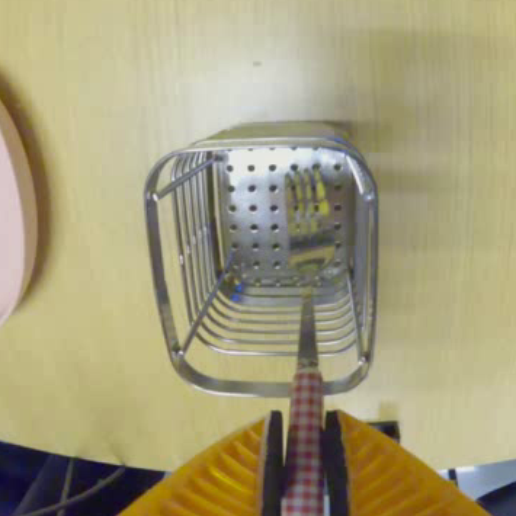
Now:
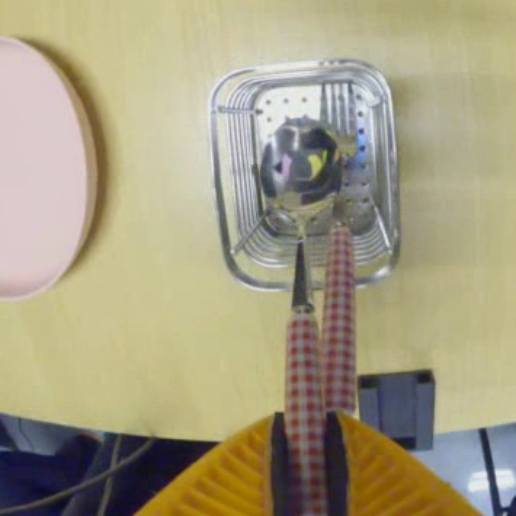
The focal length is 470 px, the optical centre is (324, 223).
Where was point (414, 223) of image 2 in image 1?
[392, 273]
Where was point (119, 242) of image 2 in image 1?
[66, 280]
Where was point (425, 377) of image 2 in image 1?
[390, 428]
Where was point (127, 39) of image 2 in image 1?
[70, 49]
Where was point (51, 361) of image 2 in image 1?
[6, 387]
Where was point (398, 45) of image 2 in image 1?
[387, 60]
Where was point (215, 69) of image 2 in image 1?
[169, 88]
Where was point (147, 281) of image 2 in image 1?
[97, 319]
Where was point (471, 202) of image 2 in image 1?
[454, 253]
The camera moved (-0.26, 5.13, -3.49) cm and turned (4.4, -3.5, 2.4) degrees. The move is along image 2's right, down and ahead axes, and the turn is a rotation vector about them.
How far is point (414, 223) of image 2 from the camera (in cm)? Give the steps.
In image 1: (392, 273)
Lens distortion: too large to triangulate
Depth by eye ≈ 29.2 cm
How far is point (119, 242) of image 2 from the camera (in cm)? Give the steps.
In image 1: (66, 280)
Lens distortion: too large to triangulate
Depth by eye ≈ 30.2 cm
